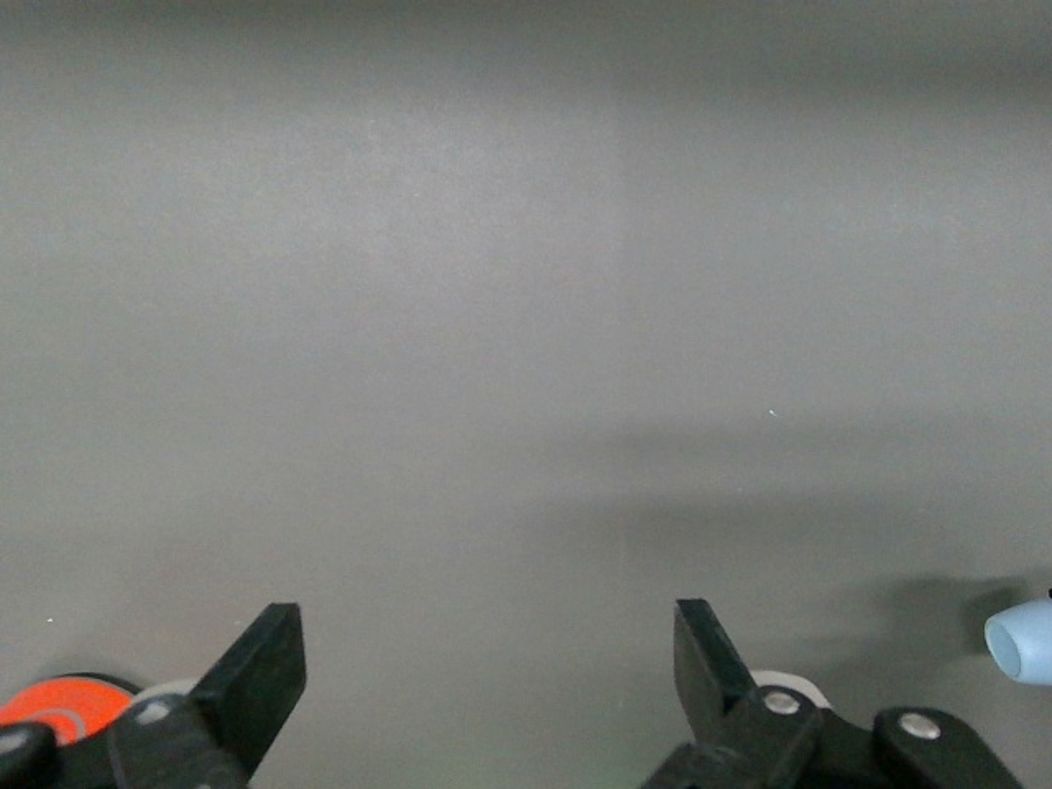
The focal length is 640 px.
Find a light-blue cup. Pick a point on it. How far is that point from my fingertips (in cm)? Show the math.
Where the fingertips would meet: pixel (491, 642), depth ≈ 16.4 cm
Light-blue cup: pixel (1016, 632), depth ≈ 53.2 cm
Forward = object depth - fingertip depth = 53.2 - 16.4 = 36.8 cm
Right of the fingertips ≈ 41.9 cm
Down from the fingertips ≈ 13.2 cm
Distance = √(forward² + right² + down²) = √(36.8² + 41.9² + 13.2²) = 57.3 cm
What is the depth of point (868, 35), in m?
0.520
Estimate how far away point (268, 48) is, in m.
0.524
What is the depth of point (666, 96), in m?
0.529
